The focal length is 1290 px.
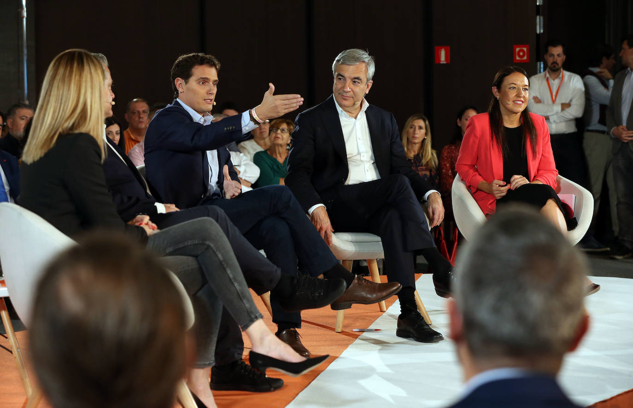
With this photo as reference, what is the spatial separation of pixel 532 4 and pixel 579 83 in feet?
6.75

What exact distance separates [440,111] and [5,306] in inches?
363

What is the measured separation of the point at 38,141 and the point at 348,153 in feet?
9.98

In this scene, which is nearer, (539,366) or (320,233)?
(539,366)

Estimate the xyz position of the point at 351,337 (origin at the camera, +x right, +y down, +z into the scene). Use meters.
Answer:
(0.16, 0.62, 6.02)

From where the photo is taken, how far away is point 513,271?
4.56 ft

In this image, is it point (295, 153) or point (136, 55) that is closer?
point (295, 153)

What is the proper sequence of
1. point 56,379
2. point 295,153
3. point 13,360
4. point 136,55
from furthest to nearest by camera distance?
1. point 136,55
2. point 295,153
3. point 13,360
4. point 56,379

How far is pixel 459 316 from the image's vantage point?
4.84 ft

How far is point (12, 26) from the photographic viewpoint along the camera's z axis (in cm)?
1262

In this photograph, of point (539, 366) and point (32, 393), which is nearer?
point (539, 366)

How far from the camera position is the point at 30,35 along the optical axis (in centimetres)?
1288

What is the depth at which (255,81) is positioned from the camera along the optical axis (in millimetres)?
13805

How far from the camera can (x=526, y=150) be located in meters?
6.95

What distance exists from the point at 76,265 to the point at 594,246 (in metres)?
10.7

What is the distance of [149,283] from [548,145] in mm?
5944

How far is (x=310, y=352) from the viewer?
545 centimetres

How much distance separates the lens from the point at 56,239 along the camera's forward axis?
11.0 ft

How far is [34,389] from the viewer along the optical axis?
12.5ft

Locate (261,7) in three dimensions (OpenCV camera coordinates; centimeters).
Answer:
(-59, -210, 1373)

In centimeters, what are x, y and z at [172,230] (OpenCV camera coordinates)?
(-43, 8, 383)

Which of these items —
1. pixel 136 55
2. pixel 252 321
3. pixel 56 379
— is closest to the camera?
pixel 56 379

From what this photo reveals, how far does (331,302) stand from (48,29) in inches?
346
